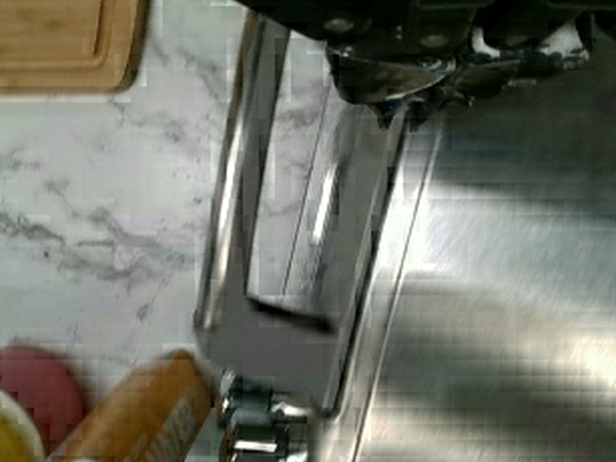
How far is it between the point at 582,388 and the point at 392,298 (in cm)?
7.5

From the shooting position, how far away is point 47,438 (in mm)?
403

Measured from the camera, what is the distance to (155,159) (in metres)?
0.44

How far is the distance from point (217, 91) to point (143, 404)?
0.21 m

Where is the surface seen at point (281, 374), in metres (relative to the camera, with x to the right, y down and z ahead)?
(-0.010, 0.056, 0.243)

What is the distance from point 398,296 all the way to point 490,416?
5.6 centimetres

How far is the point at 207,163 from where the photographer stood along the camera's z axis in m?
0.44

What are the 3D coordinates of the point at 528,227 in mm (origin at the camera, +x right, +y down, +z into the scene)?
(78, -1, 221)

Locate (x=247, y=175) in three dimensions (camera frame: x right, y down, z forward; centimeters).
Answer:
(-2.1, -2.0, 21.9)

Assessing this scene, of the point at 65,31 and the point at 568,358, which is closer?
the point at 568,358

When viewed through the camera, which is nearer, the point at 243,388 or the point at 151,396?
the point at 243,388

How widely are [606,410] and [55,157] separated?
14.96 inches

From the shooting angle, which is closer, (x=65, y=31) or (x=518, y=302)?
(x=518, y=302)

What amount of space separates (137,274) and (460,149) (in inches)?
11.80

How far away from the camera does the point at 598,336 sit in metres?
0.22

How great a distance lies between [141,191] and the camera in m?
0.44

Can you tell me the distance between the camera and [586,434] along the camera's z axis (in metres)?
0.23

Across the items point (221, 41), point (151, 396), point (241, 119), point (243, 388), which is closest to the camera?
point (241, 119)

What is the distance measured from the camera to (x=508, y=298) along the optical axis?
8.86 inches

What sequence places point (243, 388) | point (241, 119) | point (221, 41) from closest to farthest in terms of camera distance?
point (241, 119)
point (243, 388)
point (221, 41)

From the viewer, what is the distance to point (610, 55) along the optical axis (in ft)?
0.69

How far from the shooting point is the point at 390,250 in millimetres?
230

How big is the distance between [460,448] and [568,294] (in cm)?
7.0
